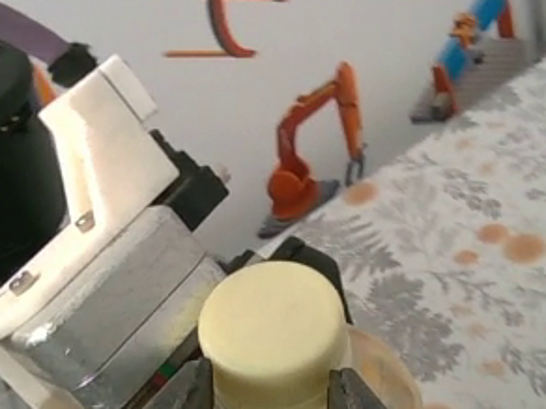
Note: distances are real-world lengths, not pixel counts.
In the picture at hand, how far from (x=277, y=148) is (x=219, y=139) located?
0.255 feet

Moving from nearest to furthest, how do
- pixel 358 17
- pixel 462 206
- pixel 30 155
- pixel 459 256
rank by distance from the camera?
pixel 30 155 → pixel 459 256 → pixel 462 206 → pixel 358 17

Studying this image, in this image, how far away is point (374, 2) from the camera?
864 millimetres

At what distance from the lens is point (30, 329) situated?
140mm

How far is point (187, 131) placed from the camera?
824 millimetres

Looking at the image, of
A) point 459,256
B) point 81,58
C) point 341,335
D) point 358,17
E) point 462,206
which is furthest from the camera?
point 358,17

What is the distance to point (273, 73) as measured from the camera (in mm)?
842

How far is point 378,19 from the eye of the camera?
2.876 ft

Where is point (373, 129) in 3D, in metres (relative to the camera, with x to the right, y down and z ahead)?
(0.126, -0.092, 0.940)

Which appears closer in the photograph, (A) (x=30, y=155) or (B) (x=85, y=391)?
(B) (x=85, y=391)

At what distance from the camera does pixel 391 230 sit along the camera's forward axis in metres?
0.787

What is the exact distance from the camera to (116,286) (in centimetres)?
14.6

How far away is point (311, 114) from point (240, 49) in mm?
125

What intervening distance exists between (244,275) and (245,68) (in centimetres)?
69.5

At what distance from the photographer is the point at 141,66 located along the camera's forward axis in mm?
771

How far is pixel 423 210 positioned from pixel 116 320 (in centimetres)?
67.8

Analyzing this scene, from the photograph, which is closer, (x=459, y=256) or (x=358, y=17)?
(x=459, y=256)

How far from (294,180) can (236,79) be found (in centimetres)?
15.6

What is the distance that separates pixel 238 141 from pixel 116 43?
0.179 m

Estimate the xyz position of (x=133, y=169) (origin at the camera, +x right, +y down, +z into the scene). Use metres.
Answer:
(-0.030, -0.007, 0.159)

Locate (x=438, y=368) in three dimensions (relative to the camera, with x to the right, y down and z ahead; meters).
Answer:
(0.144, 0.143, 0.627)

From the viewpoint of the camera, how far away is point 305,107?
2.889 feet

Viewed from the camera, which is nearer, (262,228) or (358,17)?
(358,17)
